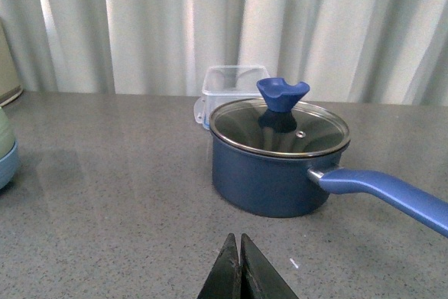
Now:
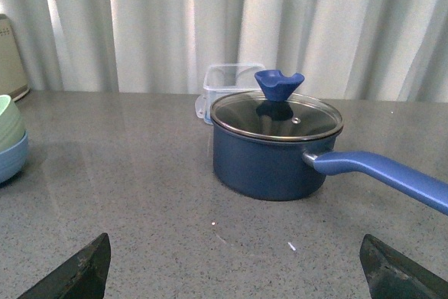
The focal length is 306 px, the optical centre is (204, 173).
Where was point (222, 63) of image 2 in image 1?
[222, 64]
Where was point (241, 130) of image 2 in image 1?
[242, 144]
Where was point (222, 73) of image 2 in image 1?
[222, 75]
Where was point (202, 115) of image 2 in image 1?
[201, 120]
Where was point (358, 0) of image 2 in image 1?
[364, 0]
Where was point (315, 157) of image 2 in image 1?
[321, 175]
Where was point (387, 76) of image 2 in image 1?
[393, 78]
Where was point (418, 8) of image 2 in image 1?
[426, 9]
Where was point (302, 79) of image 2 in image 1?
[307, 89]
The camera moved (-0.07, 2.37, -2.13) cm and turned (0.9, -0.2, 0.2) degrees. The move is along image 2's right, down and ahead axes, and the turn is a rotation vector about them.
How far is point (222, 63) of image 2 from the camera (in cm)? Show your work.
In image 1: (222, 64)
Lens distortion: small
Without the rotation = (222, 64) rotated by (-0.9, 0.2, -0.2) degrees = (223, 69)
Disparity in y = 69 - 63 = 6 px, too small to triangulate
Estimated depth ≈ 73.2 cm
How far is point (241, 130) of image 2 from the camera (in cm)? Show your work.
In image 1: (242, 144)
Lens distortion: small
Without the rotation = (242, 144) rotated by (-0.9, 0.2, -0.2) degrees = (243, 149)
Disparity in y = 149 - 130 = 19 px
Pixels from centre = 149 - 173 = -24 px
Depth = (focal length × move down - pixels from centre × move ahead) / disparity = (306 × 2.37 - (-24) × (-2.13)) / 19 = (725.22 - 51.12) / 19 = 674.1 / 19 = 35.5 cm
